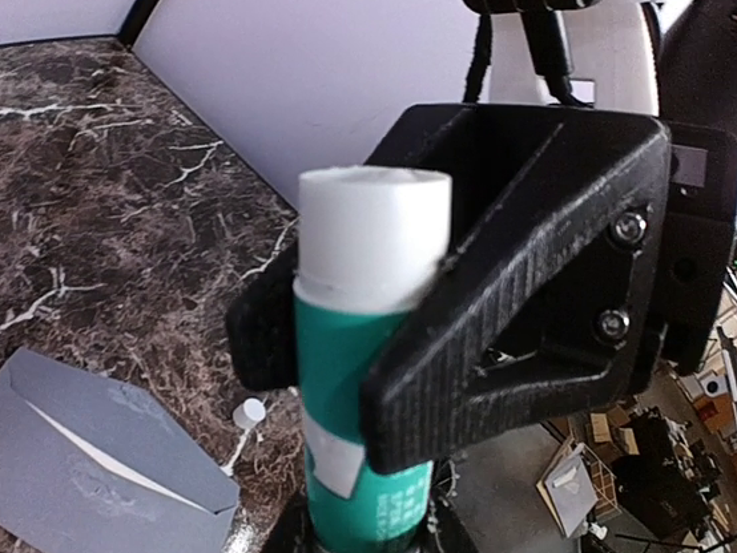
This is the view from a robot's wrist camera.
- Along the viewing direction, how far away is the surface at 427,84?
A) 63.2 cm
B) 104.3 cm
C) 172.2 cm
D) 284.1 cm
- A) 63.2 cm
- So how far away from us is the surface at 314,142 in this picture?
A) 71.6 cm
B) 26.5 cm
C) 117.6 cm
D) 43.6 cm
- A) 71.6 cm
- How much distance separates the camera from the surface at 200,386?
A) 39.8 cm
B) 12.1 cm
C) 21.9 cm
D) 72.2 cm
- A) 39.8 cm
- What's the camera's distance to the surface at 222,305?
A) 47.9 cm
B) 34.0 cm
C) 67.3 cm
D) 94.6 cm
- A) 47.9 cm
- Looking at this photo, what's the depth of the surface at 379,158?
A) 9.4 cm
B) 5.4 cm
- A) 9.4 cm
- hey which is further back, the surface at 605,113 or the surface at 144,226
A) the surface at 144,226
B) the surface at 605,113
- A) the surface at 144,226
